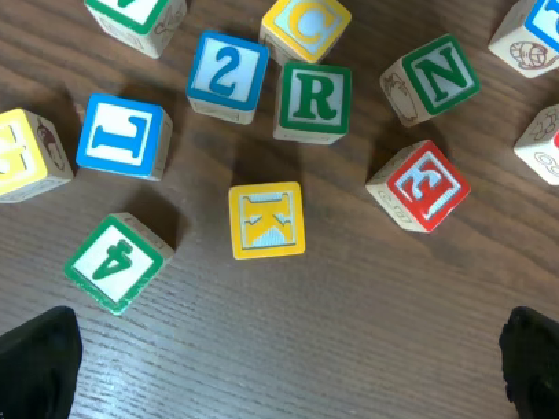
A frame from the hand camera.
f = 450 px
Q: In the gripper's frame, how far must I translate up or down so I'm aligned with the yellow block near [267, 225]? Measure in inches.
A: down by 1.1
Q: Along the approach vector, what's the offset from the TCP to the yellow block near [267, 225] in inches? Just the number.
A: 3.4
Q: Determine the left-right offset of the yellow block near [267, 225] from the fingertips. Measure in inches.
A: left by 0.3
